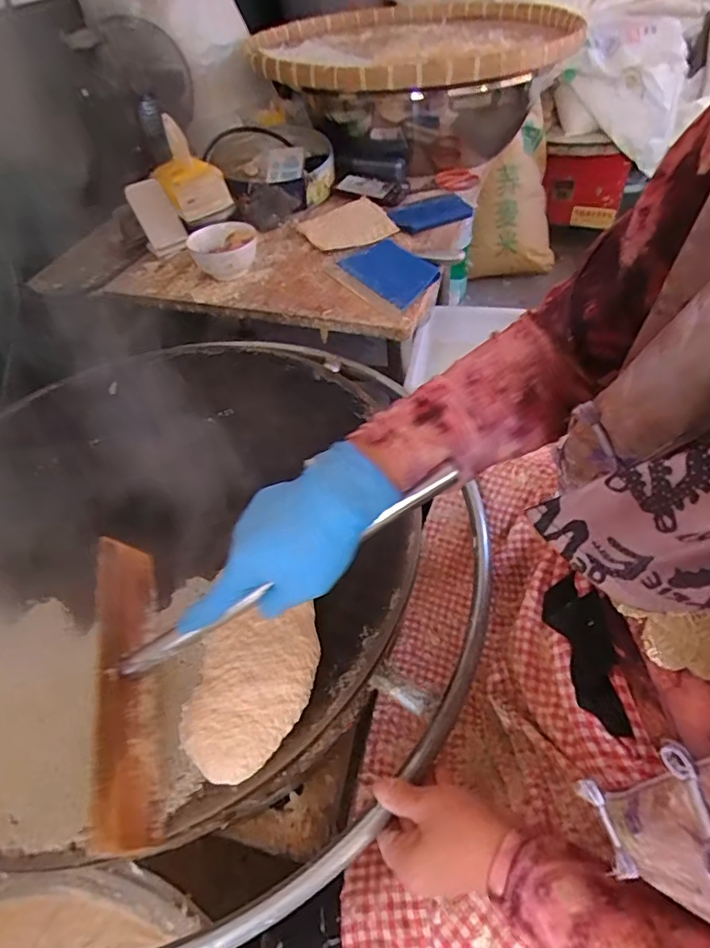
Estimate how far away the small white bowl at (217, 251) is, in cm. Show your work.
Edge pixels: (186, 245), (257, 245)
Real size ≈ 12.4 cm
Size in pixels = 257 − 186 = 71 px
Focal length ≈ 510 px
Depth = focal length × real size / size in pixels = 510 × 12.4 / 71 = 89.1 cm
